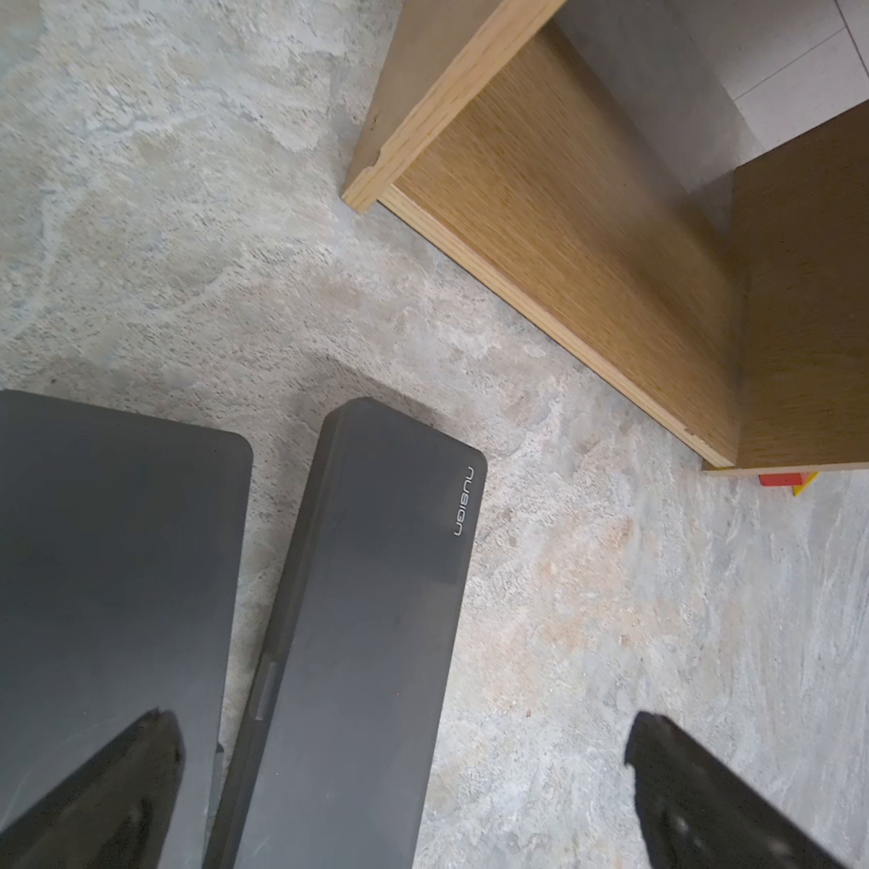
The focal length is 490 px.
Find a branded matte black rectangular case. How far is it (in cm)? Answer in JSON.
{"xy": [321, 801], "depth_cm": 16.1}
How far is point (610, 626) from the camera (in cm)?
28.1
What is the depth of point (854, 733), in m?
0.496
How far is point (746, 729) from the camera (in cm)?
36.7
